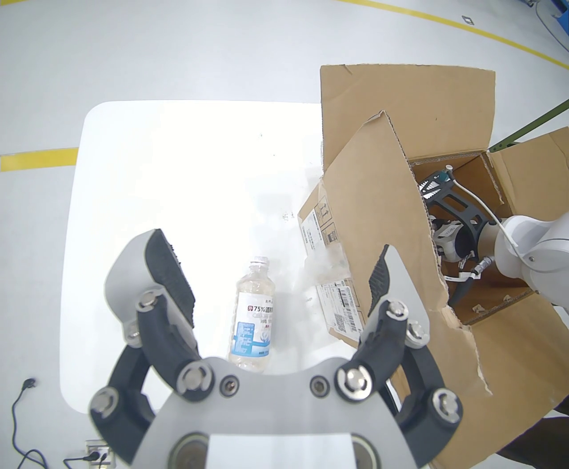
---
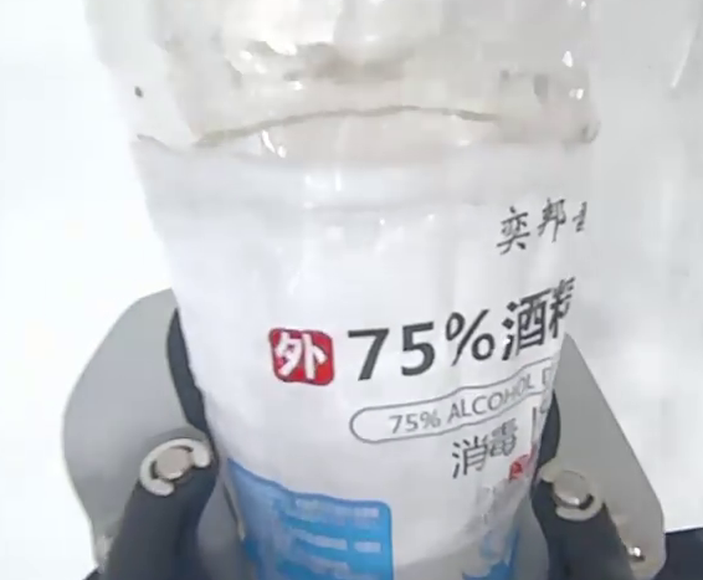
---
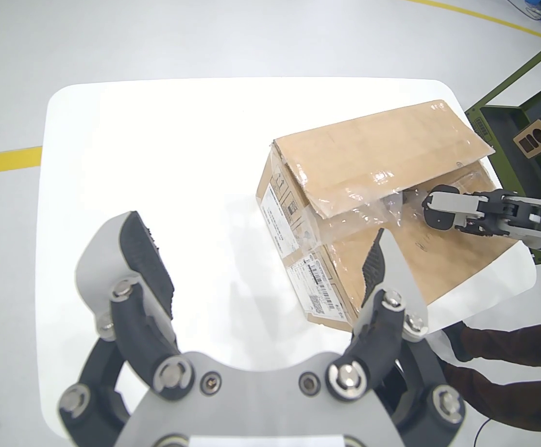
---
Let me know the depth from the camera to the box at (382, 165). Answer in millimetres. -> About 285 millimeters.
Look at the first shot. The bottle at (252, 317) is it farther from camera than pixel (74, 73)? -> No.
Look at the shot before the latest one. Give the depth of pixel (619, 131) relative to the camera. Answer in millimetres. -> About 169 millimeters.
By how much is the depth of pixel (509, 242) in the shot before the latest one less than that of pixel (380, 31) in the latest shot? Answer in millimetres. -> 1743 millimeters.
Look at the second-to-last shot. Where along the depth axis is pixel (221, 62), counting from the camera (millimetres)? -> About 63 millimeters.
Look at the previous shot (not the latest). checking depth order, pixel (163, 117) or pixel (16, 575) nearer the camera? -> Pixel (163, 117).
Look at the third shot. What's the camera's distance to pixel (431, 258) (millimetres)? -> About 270 millimeters.
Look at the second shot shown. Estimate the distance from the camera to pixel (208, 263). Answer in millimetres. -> About 71 millimeters.
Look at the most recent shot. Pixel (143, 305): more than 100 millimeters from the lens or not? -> No.
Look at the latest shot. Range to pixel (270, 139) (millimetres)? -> About 472 millimeters.
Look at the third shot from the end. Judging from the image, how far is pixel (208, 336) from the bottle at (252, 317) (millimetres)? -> About 100 millimeters.
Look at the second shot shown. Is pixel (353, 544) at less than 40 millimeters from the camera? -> No.
